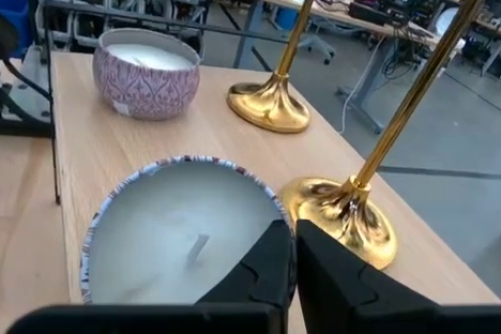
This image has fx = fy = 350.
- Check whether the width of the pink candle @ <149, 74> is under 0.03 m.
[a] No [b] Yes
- a
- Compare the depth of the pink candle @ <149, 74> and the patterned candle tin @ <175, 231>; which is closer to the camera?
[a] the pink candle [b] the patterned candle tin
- b
